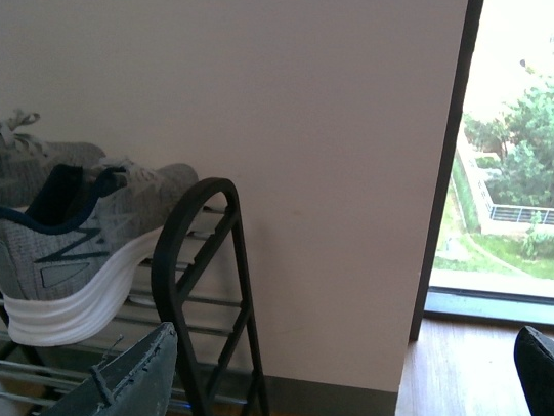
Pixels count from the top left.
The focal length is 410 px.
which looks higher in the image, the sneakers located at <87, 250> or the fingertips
The sneakers located at <87, 250>.

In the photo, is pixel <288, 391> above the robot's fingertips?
No.

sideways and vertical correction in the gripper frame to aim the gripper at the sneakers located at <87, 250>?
0.184 meters left and 0.092 meters down.

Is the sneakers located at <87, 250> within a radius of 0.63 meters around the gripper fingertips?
Yes.

